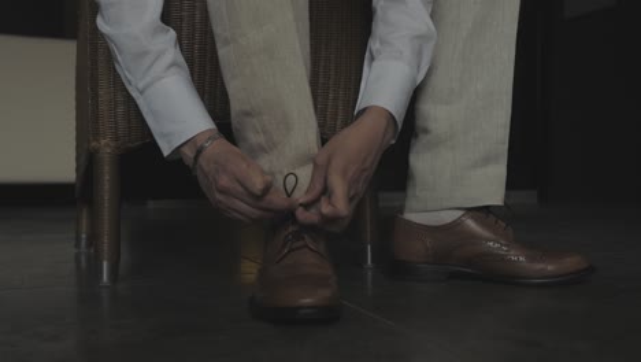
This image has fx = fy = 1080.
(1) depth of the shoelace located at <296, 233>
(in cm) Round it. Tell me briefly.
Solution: The z-distance from the camera to the shoelace located at <296, 233> is 141 cm.
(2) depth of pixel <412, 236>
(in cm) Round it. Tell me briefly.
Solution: The z-distance from the camera to pixel <412, 236> is 159 cm.
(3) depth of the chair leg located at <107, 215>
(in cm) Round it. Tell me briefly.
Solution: The z-distance from the camera to the chair leg located at <107, 215> is 157 cm.
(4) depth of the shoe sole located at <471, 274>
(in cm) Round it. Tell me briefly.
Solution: The z-distance from the camera to the shoe sole located at <471, 274> is 158 cm.
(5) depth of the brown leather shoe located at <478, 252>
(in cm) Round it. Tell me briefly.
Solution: The z-distance from the camera to the brown leather shoe located at <478, 252> is 156 cm.
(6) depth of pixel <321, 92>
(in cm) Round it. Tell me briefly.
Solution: The z-distance from the camera to pixel <321, 92> is 167 cm.
